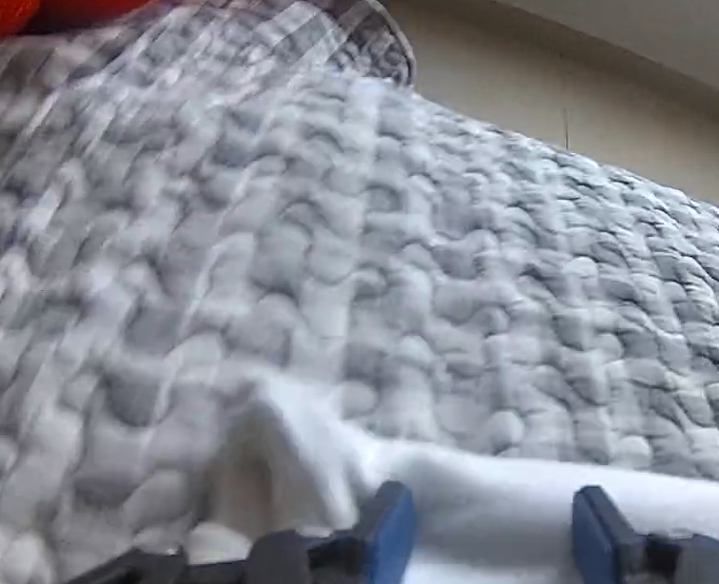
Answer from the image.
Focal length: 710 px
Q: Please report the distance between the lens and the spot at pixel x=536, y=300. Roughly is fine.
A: Maybe 0.27 m.
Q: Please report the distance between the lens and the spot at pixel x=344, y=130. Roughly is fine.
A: Maybe 0.32 m.
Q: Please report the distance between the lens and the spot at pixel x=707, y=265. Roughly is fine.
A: Maybe 0.33 m.
